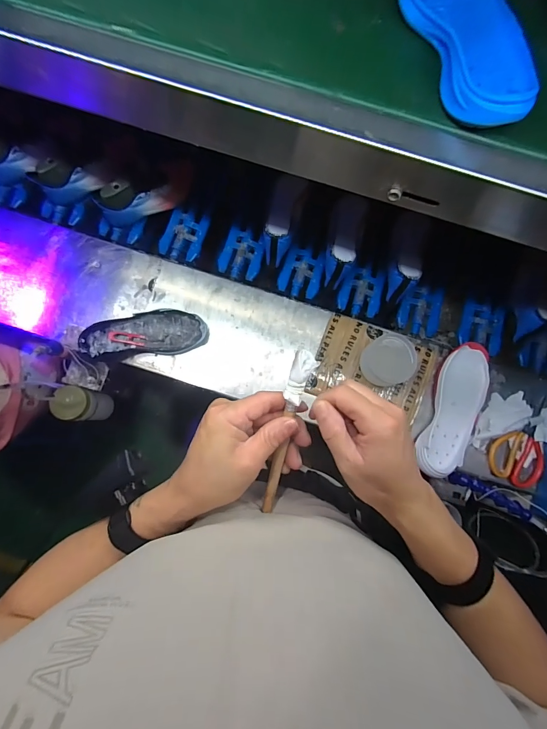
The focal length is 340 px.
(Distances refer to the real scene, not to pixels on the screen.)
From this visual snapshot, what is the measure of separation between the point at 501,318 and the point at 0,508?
1928 mm

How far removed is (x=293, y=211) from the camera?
0.736 m

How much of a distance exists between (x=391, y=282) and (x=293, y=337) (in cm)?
24.1

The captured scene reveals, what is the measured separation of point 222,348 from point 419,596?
0.548 m

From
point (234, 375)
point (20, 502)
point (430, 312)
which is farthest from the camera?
point (20, 502)

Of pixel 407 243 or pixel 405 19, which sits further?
pixel 407 243

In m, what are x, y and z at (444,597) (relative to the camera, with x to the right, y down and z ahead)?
(0.159, 0.217, 0.315)

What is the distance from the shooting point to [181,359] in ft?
2.371

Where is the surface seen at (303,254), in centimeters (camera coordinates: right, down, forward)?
(7.0, -25.4, 79.6)

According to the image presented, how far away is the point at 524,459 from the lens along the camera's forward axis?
2.331ft

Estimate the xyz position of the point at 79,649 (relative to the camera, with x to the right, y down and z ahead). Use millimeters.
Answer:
(-110, 161, 190)

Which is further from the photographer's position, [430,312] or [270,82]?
[430,312]

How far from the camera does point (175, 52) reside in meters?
0.371

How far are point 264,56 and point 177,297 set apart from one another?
1.492 feet

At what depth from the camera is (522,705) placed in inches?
9.77

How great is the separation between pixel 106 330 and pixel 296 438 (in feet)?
1.736

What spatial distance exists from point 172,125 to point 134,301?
40.8cm

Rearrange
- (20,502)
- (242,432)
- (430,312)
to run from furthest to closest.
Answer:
(20,502) → (430,312) → (242,432)

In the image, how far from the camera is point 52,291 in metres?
0.741

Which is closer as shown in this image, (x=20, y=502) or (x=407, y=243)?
(x=407, y=243)

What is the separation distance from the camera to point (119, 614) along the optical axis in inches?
8.28

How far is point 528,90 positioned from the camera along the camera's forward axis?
1.071 feet

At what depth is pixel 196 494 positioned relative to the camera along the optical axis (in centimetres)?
28.6
